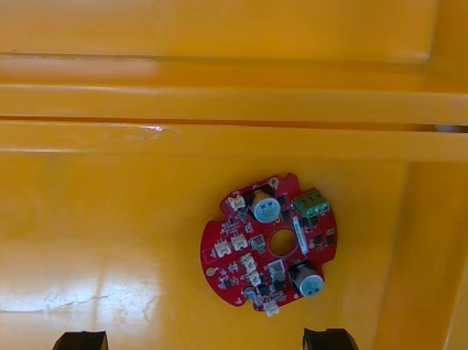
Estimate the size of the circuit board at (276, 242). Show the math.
True span ≈ 9.0 cm
Opposite edges: (205, 274), (334, 216)
Span in the image = √((334 − 205)² + (274 − 216)²) = 141 px
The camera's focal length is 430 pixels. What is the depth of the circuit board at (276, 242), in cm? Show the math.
Depth = focal length × true span ÷ span in the image = 430 × 9.0 ÷ 141 = 27.4 cm
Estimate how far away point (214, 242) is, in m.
0.266
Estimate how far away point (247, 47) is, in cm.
24.7
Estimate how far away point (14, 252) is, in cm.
27.9
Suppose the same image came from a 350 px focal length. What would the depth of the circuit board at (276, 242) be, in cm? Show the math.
Depth = focal length × true span ÷ span in the image = 350 × 9.0 ÷ 141 = 22.3 cm
